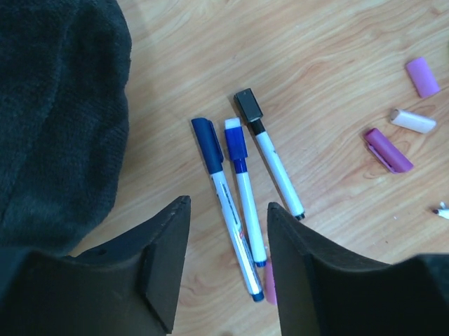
The white marker seen at x=245, y=99 lies roughly 85 millimetres from the fingertips.
Only counting the approach direction, the purple cap seen at x=419, y=73 is forward of the fingertip plane by 115 millimetres.
In this image, the purple cap seen at x=419, y=73 sits on the gripper's right.
